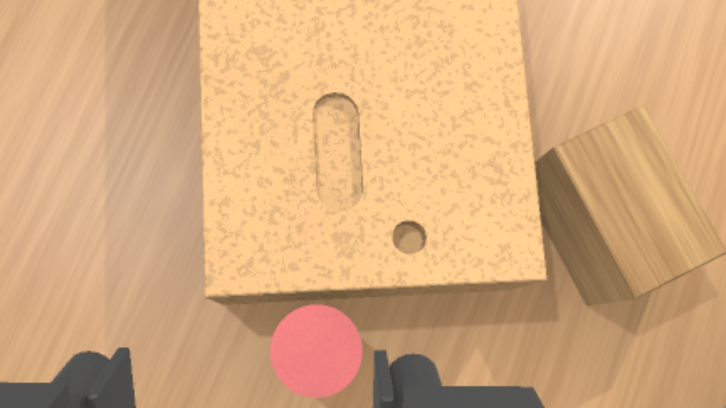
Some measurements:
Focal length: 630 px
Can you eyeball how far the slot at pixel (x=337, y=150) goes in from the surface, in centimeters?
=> 0.3
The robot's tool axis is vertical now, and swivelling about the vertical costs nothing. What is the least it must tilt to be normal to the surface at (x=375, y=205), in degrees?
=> 0
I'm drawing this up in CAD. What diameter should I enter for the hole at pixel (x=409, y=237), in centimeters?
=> 1.0
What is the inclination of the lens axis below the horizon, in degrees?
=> 77
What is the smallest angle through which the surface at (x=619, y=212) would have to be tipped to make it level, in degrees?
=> 0
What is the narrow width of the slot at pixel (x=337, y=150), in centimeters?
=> 1.4
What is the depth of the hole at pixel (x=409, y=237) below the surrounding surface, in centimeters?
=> 0.7
